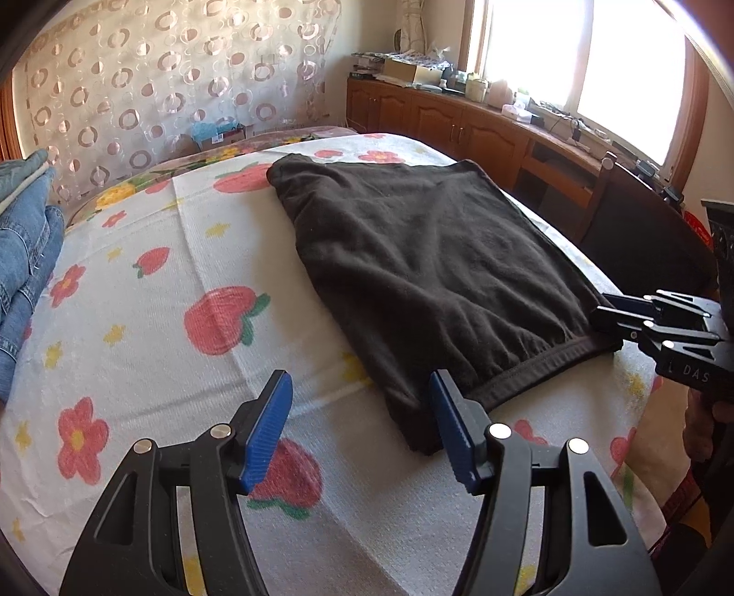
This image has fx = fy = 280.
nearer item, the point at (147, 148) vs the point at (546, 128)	the point at (546, 128)
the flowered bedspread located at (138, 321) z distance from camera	13.8 centimeters
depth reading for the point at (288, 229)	20.1 centimeters
